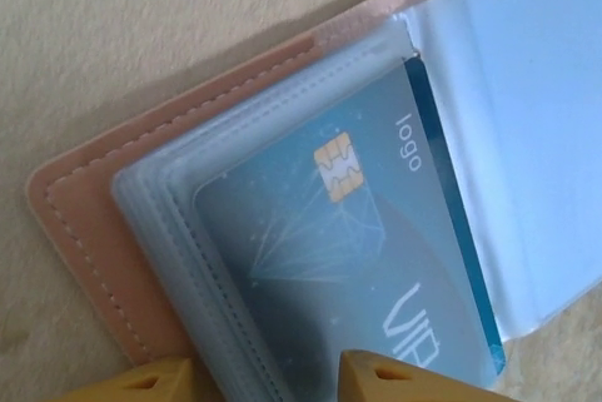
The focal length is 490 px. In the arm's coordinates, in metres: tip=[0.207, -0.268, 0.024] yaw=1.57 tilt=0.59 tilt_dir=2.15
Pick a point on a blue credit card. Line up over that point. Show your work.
Blue credit card: pixel (363, 237)
Going straight down, the gripper lands at: (262, 374)
Offset right in the picture ≈ 0.021 m
Offset up in the picture ≈ 0.025 m
Picture right, in the arm's axes = (cos(yaw), sin(yaw)) = (cos(1.57), sin(1.57)) = (0.001, 1.000)
Picture up, in the arm's axes = (-sin(yaw), cos(yaw)) = (-1.000, 0.001)
Move = offset right × picture right + offset up × picture up = 0.021 × (0.001, 1.000) + 0.025 × (-1.000, 0.001) = (-0.025, 0.021) m
Goal = tip + move = (0.207, -0.268) + (-0.025, 0.021) = (0.182, -0.247) m
Distance to move = √((-0.025)² + 0.021²) = 0.033 m
Already lined up (within 0.02 m)? 0.033 ≥ 0.02, so no
